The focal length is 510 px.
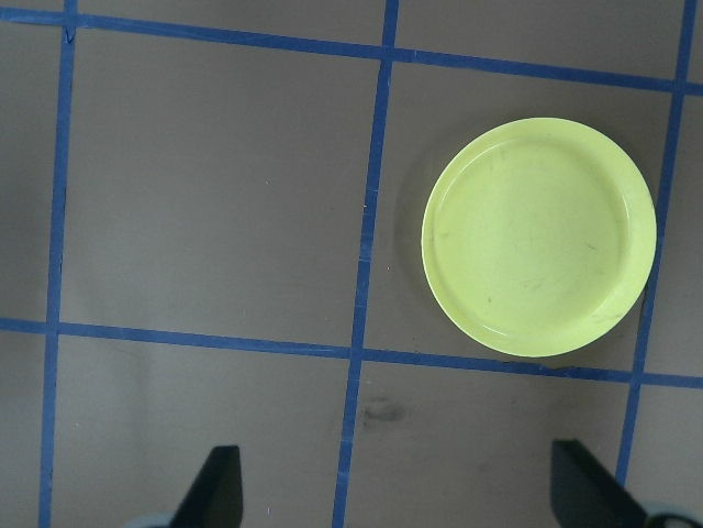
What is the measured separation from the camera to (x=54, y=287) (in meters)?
0.399

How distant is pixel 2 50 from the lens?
379mm

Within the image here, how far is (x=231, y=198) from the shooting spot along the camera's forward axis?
0.397 meters

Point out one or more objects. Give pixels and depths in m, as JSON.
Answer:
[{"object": "yellow plate", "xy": [540, 237], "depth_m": 0.404}]

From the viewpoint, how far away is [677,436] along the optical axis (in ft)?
1.411

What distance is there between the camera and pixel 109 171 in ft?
1.284

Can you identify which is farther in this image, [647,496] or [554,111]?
[647,496]

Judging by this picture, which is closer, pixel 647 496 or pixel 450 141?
pixel 450 141

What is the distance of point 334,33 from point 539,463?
38.7cm

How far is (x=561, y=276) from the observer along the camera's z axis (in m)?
0.407

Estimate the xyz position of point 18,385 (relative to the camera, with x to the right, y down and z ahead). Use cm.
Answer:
(-27.1, 9.8, 40.7)

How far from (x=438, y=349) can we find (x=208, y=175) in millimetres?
230

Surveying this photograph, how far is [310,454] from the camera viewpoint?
42.1 cm

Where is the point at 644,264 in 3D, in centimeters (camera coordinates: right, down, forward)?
(22.7, 0.1, 40.0)

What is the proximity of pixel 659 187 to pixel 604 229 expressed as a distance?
0.057 metres

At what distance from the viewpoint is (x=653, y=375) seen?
0.424 meters

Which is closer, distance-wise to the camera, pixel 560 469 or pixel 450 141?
pixel 560 469

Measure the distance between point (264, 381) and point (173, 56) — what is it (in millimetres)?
262
